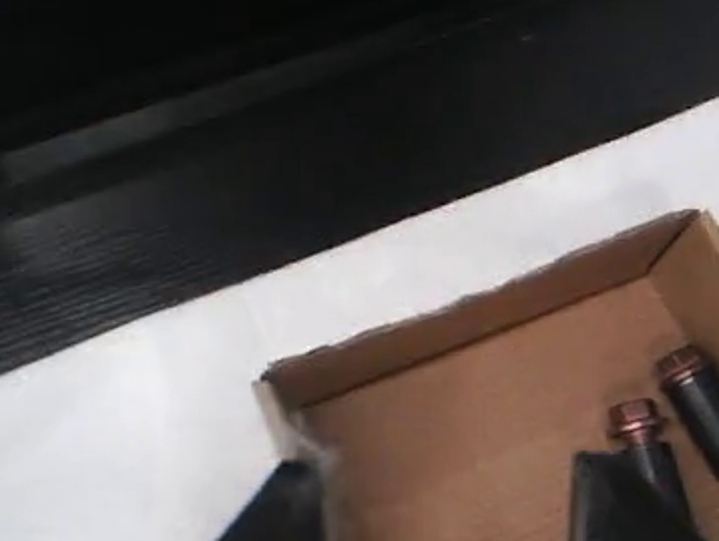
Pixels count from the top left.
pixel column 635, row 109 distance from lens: 0.36 meters
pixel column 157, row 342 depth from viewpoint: 0.32 meters
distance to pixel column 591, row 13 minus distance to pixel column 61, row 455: 0.05 meters
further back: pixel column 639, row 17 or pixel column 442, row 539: pixel column 639, row 17
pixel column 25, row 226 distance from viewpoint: 0.33 meters
